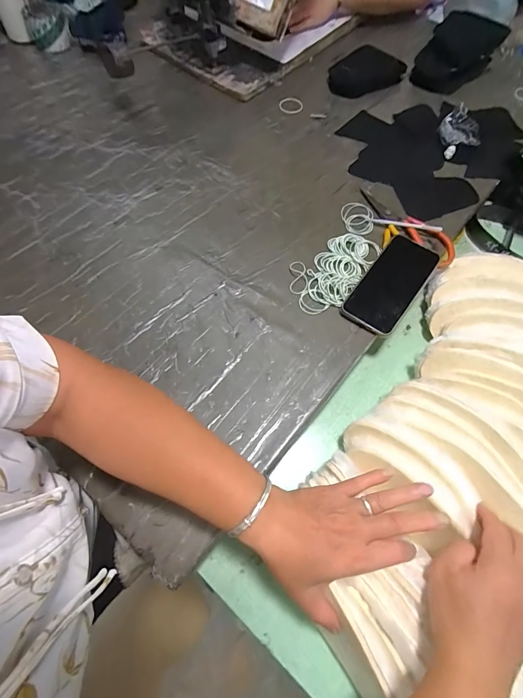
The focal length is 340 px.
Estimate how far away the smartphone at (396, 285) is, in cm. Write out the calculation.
Opposite edges: (418, 244), (362, 326)
True size parallel to the image plane ≈ 13.9 cm
Apparent size = √((418 - 362)² + (326 - 244)²) = 99 px
Depth = focal length × true size / apparent size = 340 × 13.9 / 99 = 47.7 cm
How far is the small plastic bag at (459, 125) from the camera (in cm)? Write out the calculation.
Opposite edges: (462, 103), (462, 144)
True size parallel to the image plane ≈ 7.5 cm
Apparent size = 144 - 103 = 41 px
Depth = focal length × true size / apparent size = 340 × 7.5 / 41 = 62.2 cm
